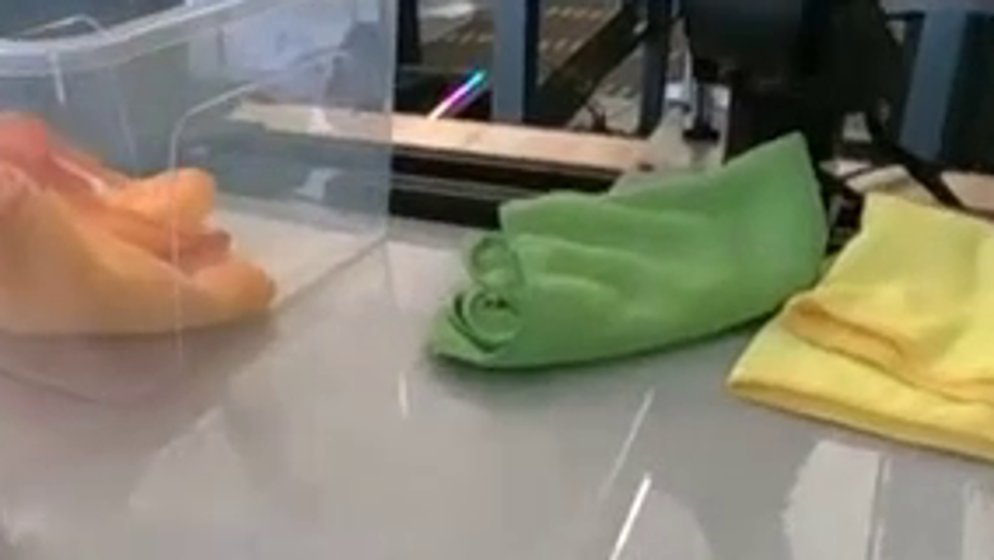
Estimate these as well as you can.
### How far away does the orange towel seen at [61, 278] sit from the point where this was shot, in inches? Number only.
17.9

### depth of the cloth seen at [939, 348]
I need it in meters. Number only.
0.460

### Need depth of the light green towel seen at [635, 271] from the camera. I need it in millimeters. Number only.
503

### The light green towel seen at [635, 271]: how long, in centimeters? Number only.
18.7

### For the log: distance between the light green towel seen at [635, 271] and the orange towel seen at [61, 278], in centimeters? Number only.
24.3

